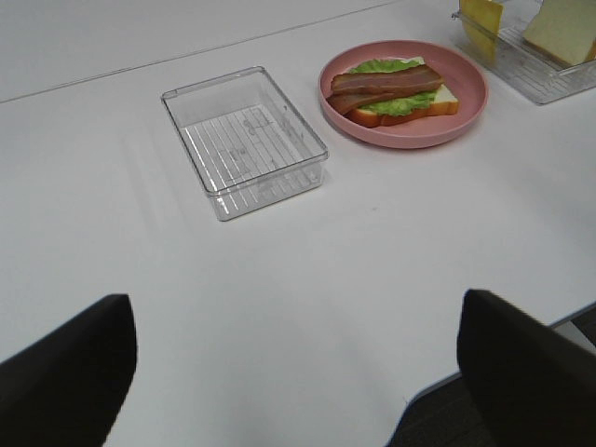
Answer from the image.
Operator: Estimate the actual length of the sandwich located at (384, 92). Tell me briefly.
Robot: I'd guess 15.1 cm.
Operator: What's the distance between the sandwich located at (384, 92) and the bread slice located at (445, 104)? Tell me briefly.
Robot: Best guess: 7.6 cm.
Operator: What's the depth to the sandwich located at (384, 92)? Tell me briefly.
Robot: About 56.0 cm from the camera.
